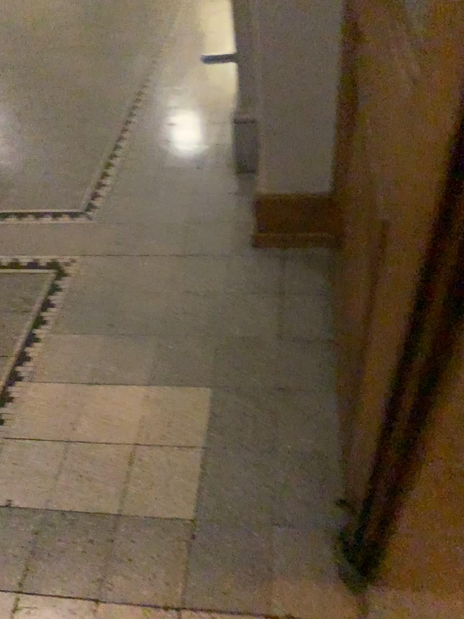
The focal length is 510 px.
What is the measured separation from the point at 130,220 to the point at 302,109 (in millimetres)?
908

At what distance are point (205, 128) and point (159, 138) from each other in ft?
0.80

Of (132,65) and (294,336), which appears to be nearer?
(294,336)

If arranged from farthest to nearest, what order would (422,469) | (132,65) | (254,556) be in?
(132,65) → (422,469) → (254,556)

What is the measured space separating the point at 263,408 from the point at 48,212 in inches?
54.9

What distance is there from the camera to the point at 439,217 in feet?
1.52

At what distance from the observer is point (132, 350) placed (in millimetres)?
1714

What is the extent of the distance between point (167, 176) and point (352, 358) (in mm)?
1562

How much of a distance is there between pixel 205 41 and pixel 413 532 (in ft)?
10.6

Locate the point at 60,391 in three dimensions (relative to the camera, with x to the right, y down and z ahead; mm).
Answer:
(-543, 282, 1626)

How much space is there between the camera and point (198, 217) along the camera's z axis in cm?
216

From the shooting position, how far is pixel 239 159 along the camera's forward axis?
7.38 ft

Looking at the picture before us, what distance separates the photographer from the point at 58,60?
3.45m

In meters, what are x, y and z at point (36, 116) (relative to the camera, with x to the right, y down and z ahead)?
(-1.12, -1.08, 2.94)

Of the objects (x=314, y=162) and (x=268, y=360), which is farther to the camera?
(x=314, y=162)

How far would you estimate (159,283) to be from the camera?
192 centimetres

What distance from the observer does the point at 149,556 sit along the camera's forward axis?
4.16 feet

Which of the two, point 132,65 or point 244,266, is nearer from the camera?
point 244,266

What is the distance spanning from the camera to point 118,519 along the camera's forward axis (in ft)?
4.39

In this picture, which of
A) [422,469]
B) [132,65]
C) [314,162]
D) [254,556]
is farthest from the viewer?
[132,65]

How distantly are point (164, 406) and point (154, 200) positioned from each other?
3.48 ft

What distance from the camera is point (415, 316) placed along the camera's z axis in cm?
55

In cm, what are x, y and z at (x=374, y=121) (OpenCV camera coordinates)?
(21, -26, 74)
